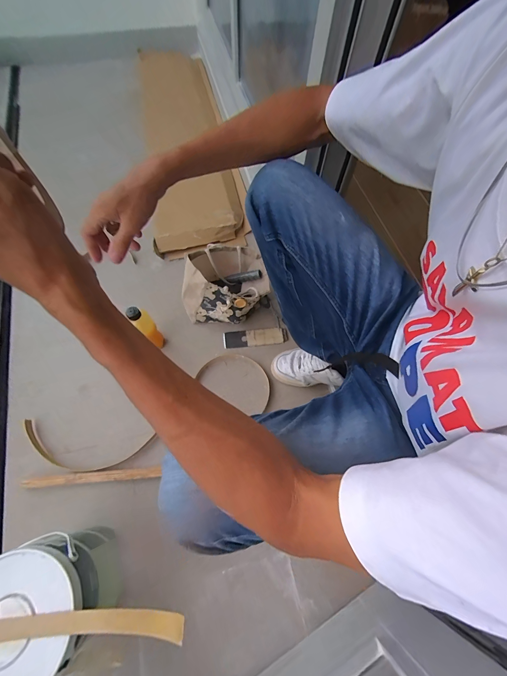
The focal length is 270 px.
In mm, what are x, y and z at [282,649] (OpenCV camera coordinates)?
(53, 559, 492)

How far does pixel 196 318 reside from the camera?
792 mm

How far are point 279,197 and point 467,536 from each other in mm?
392

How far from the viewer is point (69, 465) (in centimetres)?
62.9

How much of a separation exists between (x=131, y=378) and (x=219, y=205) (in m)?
0.94

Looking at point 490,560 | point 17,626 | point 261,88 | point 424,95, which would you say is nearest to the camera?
point 490,560

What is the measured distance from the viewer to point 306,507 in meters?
0.20

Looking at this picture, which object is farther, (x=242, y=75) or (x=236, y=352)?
(x=242, y=75)

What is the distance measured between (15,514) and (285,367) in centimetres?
64.8

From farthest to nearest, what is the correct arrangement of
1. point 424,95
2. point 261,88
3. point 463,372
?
point 261,88 → point 424,95 → point 463,372

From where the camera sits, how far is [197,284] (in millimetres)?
682

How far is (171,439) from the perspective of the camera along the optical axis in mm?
195

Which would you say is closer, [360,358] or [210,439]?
[210,439]

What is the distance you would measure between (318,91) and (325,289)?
0.26 meters

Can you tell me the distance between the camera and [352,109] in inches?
12.83

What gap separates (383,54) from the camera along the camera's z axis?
0.40 m

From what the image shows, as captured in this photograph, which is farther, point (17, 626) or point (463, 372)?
point (17, 626)

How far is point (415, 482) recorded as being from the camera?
0.509ft

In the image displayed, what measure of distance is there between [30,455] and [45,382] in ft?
0.63

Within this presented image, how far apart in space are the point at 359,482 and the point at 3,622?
52.5cm

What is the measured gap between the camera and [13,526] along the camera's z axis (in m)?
0.55

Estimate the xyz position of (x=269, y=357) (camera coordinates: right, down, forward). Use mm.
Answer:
(45, 53, 753)

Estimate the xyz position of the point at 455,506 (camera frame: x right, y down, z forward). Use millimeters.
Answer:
(100, 83, 135)
